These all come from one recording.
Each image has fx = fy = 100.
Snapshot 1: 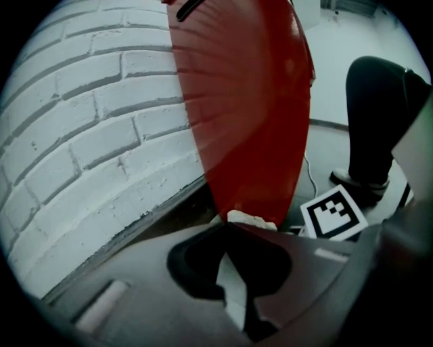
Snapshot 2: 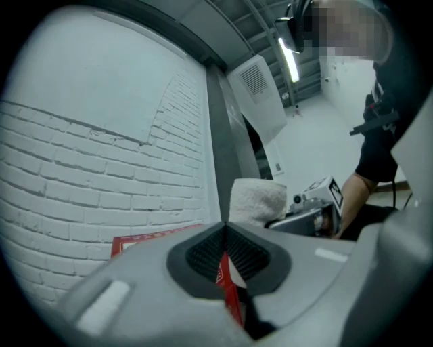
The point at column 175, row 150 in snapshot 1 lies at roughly 8.7 inches from the camera.
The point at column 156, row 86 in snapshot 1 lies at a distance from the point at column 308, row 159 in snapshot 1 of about 28.0 inches.
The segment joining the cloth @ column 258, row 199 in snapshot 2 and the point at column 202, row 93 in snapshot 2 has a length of 55.1 inches.
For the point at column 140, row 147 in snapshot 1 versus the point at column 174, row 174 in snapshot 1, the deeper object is the point at column 174, row 174 in snapshot 1.
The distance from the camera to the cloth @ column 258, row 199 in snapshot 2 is 4.9 inches.
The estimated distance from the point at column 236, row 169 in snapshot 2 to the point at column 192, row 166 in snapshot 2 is 11.0 inches.
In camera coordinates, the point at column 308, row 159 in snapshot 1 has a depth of 18.4 inches.
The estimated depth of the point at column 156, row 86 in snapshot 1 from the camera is 5.9 inches.
